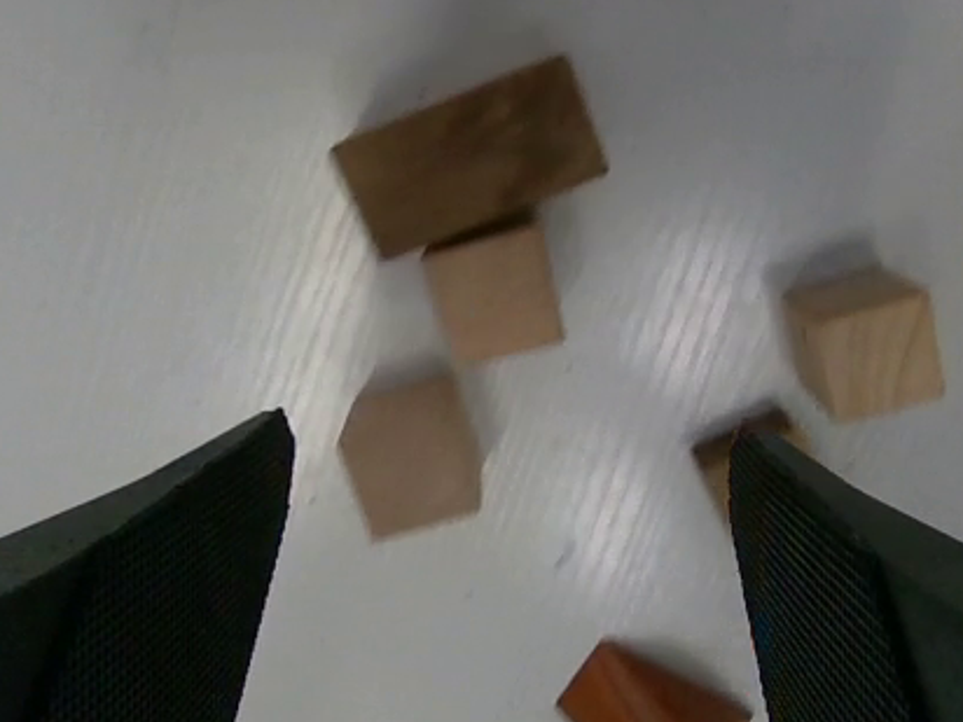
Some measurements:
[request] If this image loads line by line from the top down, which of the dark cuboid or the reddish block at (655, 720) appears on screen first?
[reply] The dark cuboid
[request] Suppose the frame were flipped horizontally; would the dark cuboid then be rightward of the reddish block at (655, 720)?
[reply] Yes
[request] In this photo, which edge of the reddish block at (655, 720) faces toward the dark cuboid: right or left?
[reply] Left
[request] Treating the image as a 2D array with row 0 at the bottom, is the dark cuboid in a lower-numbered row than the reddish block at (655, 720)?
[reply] No
